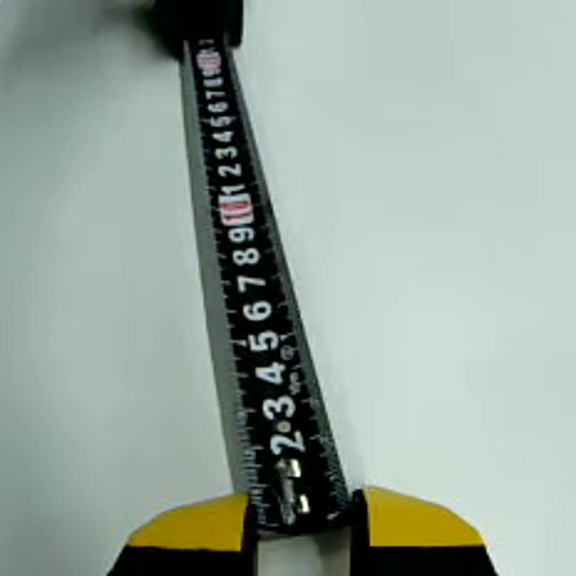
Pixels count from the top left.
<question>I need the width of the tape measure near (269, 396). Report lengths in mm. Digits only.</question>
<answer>26</answer>
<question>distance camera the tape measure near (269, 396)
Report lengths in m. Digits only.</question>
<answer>0.134</answer>
